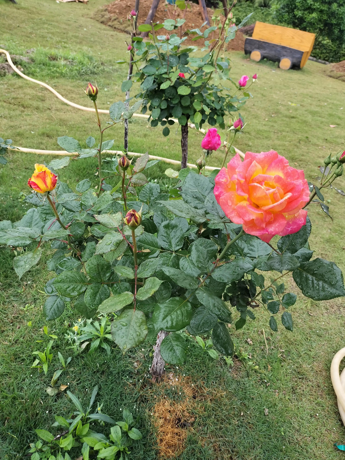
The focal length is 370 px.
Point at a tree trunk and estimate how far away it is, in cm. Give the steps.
Position in the image: (158, 358)
Edge pixels: (154, 383), (161, 331)
Size in the image = sqrt((161 - 154)**2 + (383 - 331)**2) = 52 px
Actual size ~ 14.7 cm
Distance from the camera = focal length * actual size / size in the image = 370 * 14.7 / 52 = 104.6 cm
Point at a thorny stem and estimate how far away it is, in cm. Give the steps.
Position in the image: (100, 147)
Edge pixels: (95, 101), (99, 195)
Size in the image = sqrt((99 - 95)**2 + (195 - 101)**2) = 94 px
Actual size ~ 20.7 cm
Distance from the camera = focal length * actual size / size in the image = 370 * 20.7 / 94 = 81.5 cm
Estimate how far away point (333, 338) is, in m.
1.24
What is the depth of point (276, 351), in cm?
118.5
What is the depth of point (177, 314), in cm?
70.7
